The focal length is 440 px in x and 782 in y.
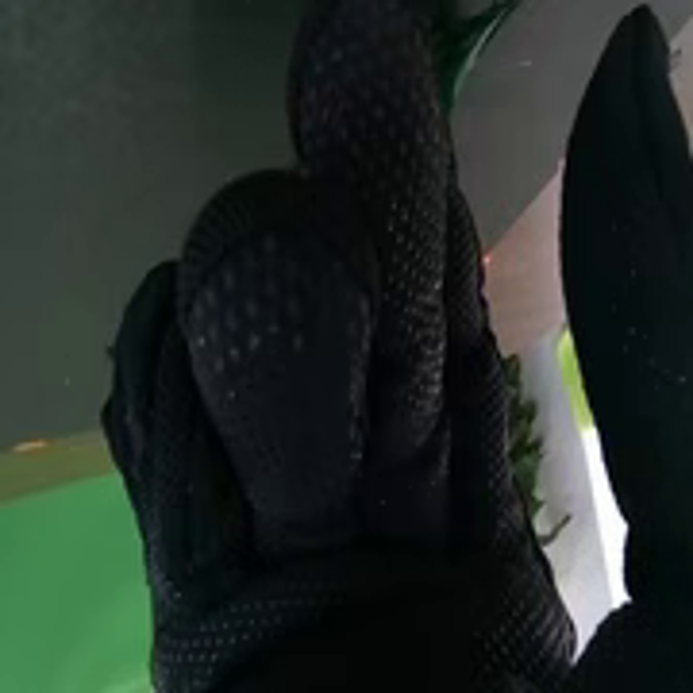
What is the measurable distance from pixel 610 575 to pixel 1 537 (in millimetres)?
2830

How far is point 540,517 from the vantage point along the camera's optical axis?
2876mm

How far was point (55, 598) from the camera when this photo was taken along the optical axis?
111.6 cm

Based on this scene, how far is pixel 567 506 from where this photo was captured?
2729 mm

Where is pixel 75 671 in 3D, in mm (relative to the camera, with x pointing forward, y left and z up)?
(1109, 684, -461)

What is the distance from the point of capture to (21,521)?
3.671ft

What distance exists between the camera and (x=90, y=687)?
111.5 centimetres

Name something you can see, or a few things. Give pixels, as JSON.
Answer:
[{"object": "green sprig", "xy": [471, 51]}]

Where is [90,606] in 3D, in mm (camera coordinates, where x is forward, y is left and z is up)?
(1134, 661, -377)

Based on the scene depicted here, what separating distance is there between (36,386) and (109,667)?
1081 millimetres

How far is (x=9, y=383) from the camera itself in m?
0.23

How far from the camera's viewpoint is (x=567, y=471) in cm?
274.1

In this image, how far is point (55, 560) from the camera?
3.697 feet
